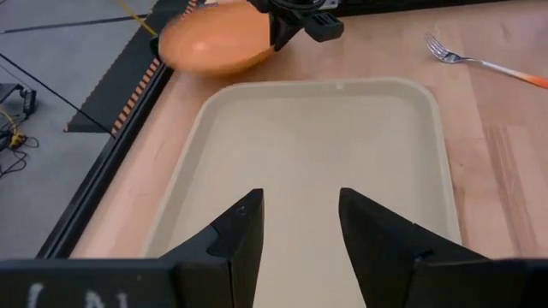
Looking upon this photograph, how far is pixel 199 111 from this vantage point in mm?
470

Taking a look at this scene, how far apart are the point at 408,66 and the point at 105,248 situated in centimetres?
54.3

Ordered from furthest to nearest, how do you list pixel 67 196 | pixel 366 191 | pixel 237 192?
pixel 67 196 > pixel 237 192 > pixel 366 191

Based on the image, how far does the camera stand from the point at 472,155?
0.34m

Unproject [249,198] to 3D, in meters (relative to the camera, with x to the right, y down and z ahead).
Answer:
(-0.009, 0.014, 0.096)

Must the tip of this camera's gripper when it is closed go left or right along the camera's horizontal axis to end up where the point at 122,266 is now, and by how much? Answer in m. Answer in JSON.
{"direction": "left", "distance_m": 0.030}

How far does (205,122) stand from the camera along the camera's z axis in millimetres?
466

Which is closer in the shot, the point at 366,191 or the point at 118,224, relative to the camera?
the point at 366,191

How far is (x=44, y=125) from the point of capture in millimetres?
2281

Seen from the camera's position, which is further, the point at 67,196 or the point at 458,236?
the point at 67,196

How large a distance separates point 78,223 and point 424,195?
1.595 ft

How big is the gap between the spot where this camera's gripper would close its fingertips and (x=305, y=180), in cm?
26.8

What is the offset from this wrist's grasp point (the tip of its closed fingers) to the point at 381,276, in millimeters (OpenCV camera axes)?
(18, 13, -37)

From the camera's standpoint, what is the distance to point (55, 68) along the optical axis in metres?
2.81

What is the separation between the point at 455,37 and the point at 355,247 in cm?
52.6

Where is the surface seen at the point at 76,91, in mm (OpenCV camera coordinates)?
(-1794, -586, 2464)

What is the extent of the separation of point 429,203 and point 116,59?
3.01 meters

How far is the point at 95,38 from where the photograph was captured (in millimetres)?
3012

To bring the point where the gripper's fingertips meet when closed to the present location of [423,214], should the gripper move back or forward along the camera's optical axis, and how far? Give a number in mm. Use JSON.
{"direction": "forward", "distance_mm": 205}

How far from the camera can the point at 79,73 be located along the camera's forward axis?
2.65 metres

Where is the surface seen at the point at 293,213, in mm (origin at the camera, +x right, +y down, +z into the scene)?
(21, 71, 352)

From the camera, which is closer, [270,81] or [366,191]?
[366,191]

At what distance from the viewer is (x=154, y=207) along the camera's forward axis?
41.1 centimetres

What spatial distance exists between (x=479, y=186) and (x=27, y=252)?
213.8 cm

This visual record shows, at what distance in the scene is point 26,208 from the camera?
1.78 meters

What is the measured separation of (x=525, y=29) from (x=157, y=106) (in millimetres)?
653

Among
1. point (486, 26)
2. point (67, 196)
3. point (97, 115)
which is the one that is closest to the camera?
point (486, 26)
